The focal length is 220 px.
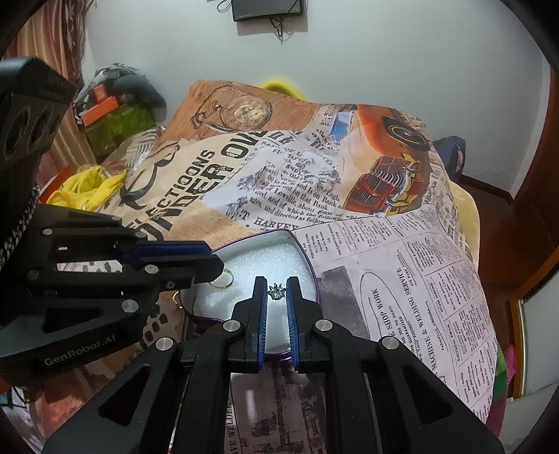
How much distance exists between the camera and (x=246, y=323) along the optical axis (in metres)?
0.082

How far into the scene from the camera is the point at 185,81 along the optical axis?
3.786ft

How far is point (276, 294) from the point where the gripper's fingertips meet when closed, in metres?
0.029

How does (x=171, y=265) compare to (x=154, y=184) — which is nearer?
(x=171, y=265)

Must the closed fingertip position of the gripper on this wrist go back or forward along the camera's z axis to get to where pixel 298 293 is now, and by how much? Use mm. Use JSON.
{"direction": "back", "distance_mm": 28}

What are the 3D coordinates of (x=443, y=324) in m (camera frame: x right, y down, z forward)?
(0.141, 0.077, 0.123)

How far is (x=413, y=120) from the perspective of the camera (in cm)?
46.8

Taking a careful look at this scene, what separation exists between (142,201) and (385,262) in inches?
11.52

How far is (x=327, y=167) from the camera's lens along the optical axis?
0.281m

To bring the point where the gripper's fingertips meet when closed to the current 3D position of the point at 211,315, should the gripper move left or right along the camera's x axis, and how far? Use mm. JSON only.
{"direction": "left", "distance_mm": 45}

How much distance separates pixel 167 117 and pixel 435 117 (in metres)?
1.923

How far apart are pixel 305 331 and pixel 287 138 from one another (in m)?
0.320

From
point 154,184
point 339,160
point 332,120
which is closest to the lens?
point 154,184

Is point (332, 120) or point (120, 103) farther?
point (120, 103)

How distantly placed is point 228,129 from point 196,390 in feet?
1.665

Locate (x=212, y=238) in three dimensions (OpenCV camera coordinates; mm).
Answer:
(-61, 7, 217)

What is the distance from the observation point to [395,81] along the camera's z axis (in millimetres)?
862

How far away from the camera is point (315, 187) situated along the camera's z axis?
244mm

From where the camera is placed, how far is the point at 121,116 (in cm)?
107.1

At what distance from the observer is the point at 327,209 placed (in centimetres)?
24.0

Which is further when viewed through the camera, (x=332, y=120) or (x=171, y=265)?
(x=332, y=120)

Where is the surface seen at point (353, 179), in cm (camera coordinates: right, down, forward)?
(10.4, -6.6, 25.8)

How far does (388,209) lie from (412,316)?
142 millimetres

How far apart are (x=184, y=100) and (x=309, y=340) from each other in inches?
27.79

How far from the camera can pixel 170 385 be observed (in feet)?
0.168

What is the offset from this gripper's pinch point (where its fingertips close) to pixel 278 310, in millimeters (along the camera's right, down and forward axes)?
(3, 21, 19)

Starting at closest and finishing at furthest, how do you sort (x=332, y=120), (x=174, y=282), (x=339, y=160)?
(x=174, y=282)
(x=339, y=160)
(x=332, y=120)
